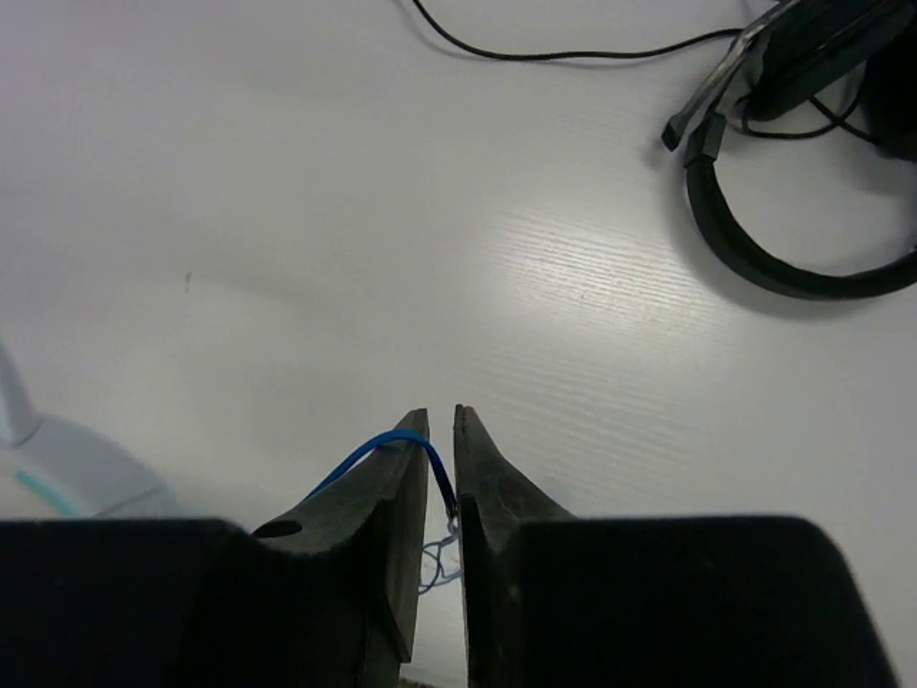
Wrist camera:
How far is the fingertip position from the ear cup @ [826, 36] in inches?
=> 12.1 inches
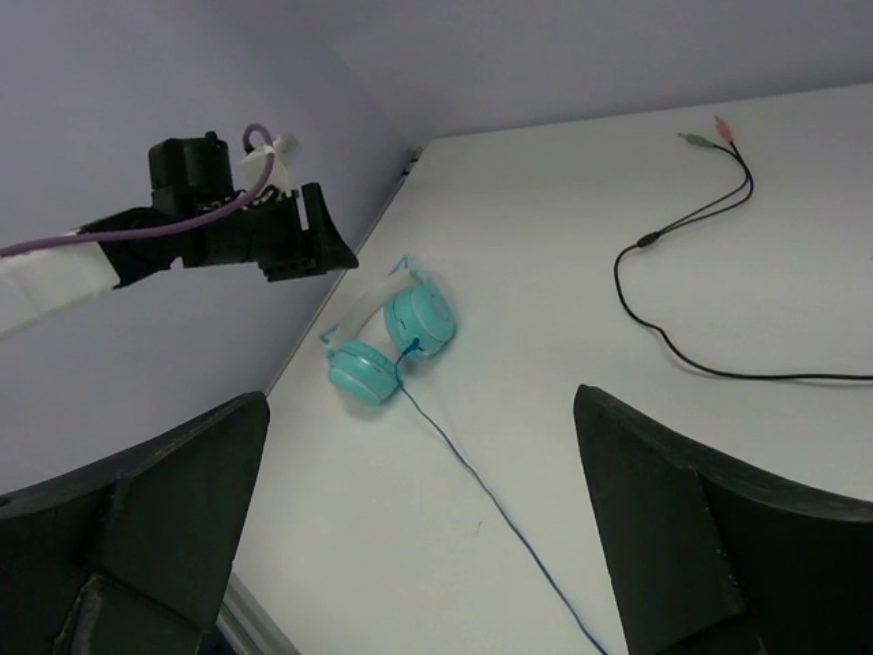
How far is the fingertip position from the turquoise over-ear headphones in inches?
=> 16.9 inches
